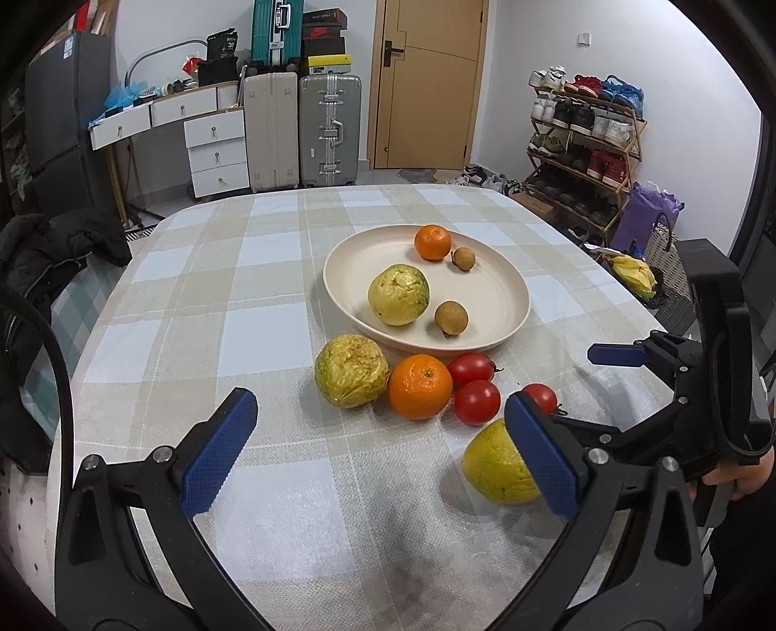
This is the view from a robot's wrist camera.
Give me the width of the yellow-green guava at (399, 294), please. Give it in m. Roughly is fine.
0.06

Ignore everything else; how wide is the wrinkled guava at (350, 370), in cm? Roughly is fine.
5

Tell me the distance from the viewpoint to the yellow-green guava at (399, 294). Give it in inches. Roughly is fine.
10

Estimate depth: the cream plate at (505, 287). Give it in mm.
352

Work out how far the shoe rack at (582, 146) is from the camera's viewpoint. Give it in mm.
1487

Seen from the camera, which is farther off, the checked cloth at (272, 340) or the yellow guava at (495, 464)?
checked cloth

